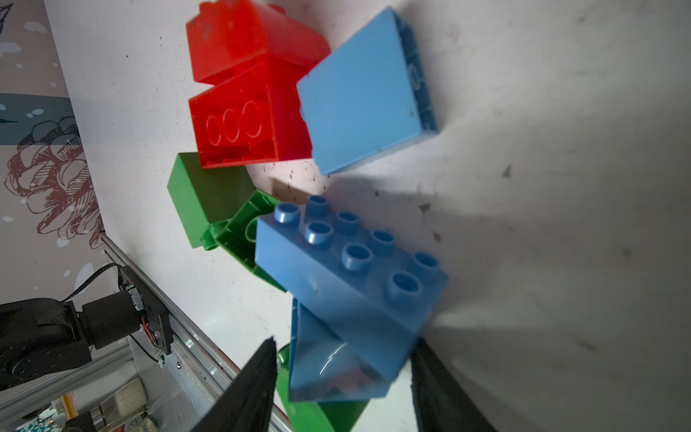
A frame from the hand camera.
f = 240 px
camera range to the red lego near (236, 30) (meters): 0.075
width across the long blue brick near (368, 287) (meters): 0.036
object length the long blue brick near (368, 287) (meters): 0.059
